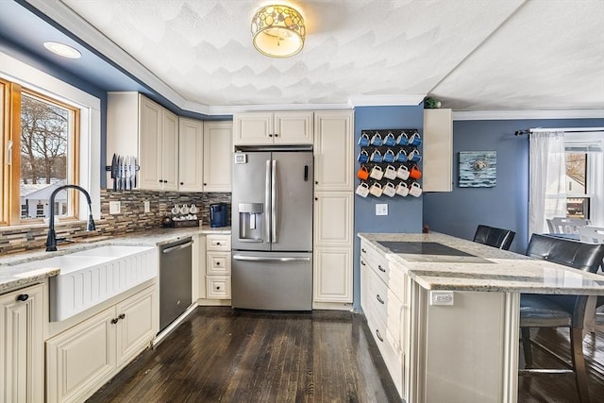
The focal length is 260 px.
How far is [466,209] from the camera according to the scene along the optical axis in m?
3.29

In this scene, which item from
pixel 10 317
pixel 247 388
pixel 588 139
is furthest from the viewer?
pixel 588 139

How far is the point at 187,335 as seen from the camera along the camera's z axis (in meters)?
2.37

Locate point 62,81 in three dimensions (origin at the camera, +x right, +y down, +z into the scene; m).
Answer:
(-1.80, -0.90, 1.99)

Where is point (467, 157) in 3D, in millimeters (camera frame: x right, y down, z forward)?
(2045, -548, 3271)

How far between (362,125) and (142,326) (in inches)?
105

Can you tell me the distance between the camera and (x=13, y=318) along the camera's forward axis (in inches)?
45.7

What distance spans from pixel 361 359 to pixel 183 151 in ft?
9.22

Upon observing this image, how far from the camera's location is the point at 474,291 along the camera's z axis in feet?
4.08

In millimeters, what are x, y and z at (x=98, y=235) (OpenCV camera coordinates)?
(-1805, 302, 2352)

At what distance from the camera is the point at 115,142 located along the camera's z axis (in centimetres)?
243

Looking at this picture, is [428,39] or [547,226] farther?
[547,226]

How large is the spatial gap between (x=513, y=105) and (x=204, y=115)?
3532mm

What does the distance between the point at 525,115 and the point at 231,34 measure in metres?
3.48

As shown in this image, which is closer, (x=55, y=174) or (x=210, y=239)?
(x=55, y=174)

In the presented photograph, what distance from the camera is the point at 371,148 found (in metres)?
2.77

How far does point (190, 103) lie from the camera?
2.94 metres

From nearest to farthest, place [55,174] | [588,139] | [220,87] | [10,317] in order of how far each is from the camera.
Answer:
[10,317]
[55,174]
[220,87]
[588,139]

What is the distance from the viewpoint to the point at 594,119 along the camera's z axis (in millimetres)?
3152

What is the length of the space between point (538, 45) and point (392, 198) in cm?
158

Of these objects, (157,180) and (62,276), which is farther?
(157,180)

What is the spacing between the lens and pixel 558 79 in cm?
235

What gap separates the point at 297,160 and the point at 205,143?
4.22ft
